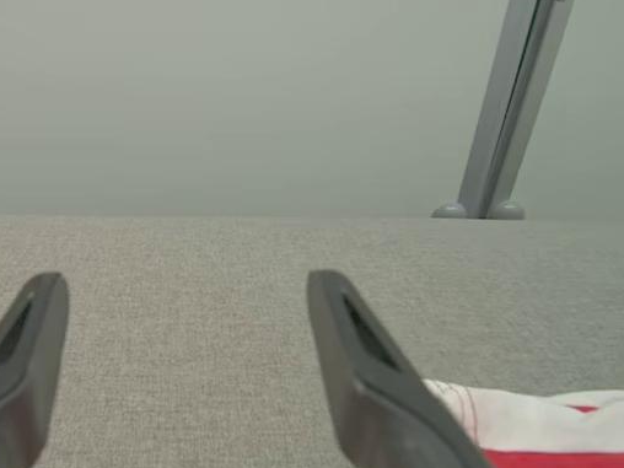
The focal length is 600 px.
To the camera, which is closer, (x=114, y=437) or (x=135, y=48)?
(x=114, y=437)

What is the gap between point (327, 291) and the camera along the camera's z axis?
0.330 feet

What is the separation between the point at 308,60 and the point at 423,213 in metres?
0.239

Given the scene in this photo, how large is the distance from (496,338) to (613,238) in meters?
0.176

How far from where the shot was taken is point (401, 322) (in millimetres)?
312

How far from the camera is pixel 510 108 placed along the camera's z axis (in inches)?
28.41

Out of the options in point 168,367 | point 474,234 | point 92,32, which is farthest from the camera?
point 92,32

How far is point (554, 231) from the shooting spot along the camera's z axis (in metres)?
0.442

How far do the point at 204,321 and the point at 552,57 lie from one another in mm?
555

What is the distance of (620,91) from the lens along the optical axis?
0.728 meters

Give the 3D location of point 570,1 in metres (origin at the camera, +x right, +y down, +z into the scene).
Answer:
(0.261, -0.237, 0.671)

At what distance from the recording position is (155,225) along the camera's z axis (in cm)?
39.1

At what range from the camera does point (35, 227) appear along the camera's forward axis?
37.5 centimetres

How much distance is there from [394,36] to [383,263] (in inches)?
14.18

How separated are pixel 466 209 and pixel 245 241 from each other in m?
0.456

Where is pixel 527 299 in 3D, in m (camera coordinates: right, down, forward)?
(0.113, 0.036, 0.345)

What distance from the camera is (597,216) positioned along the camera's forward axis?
0.814 meters

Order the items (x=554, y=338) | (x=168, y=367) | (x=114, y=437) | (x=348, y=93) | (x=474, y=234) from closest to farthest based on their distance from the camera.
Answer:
(x=114, y=437) → (x=168, y=367) → (x=554, y=338) → (x=474, y=234) → (x=348, y=93)

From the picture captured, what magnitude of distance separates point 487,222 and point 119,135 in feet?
1.312

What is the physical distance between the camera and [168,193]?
2.275 feet

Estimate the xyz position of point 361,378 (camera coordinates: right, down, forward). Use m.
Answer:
(0.006, 0.020, 0.082)

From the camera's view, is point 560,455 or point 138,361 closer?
point 560,455

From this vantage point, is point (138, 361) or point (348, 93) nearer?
point (138, 361)
